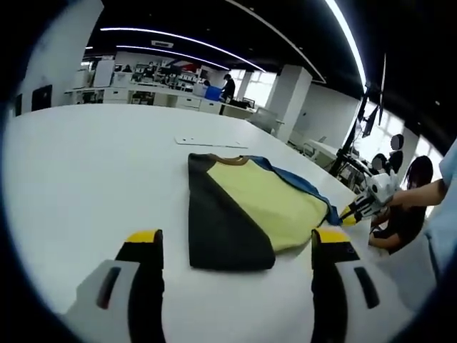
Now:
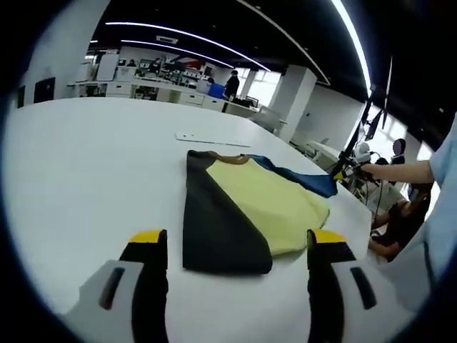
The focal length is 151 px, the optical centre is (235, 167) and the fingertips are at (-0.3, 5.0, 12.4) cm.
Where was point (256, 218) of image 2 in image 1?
[258, 217]
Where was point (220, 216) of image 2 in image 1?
[223, 215]
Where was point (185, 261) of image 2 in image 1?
[191, 259]
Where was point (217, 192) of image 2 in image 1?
[219, 193]
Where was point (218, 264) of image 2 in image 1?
[222, 261]
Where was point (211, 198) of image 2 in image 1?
[213, 199]
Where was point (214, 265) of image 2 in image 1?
[219, 262]
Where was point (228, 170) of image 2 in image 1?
[228, 171]
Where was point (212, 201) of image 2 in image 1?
[215, 202]
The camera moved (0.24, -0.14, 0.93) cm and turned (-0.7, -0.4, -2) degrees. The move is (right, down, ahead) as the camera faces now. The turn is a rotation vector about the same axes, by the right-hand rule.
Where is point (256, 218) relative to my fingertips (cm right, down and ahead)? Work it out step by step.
Match in image 1: (258, 217)
Lens distortion: small
Without the rotation = (258, 217) rotated by (0.7, 0.4, 2) degrees = (257, 216)
Disparity in y = 216 − 218 = -2 px, too small to triangulate
Depth by eye ≈ 23.7 cm
Right of the camera ≈ 3.4 cm
Down from the camera ≈ 8.3 cm
Offset = (right, down, depth) − fingertips = (3.4, 8.3, 23.7) − (-0.3, 5.0, 12.4) = (3.7, 3.3, 11.3) cm
Would closing now pinch that exact spot? no
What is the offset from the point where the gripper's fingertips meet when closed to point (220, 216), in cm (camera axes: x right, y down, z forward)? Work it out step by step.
Match in image 1: (223, 215)
Lens distortion: small
Without the rotation = (223, 215) rotated by (0.7, 0.4, 2) degrees = (222, 213)
Disparity in y = 213 − 216 = -3 px, too small to triangulate
Depth by eye ≈ 21.0 cm
Right of the camera ≈ -2.3 cm
Down from the camera ≈ 7.0 cm
Offset = (right, down, depth) − fingertips = (-2.3, 7.0, 21.0) − (-0.3, 5.0, 12.4) = (-2.0, 2.0, 8.6) cm
Would closing now pinch that exact spot? no
